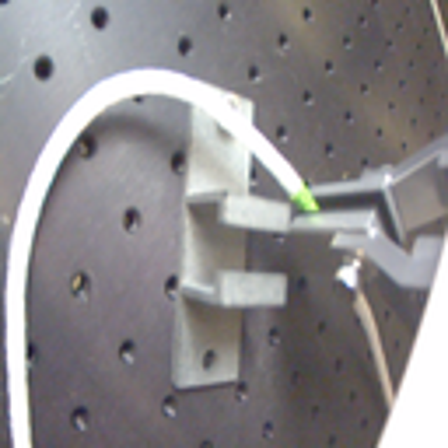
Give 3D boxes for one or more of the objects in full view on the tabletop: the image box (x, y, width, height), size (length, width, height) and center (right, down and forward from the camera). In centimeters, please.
gray plastic bracket: [172, 108, 118, 280], [7.6, 2.8, 2.8], [0.3, 0.9, 13.0] cm

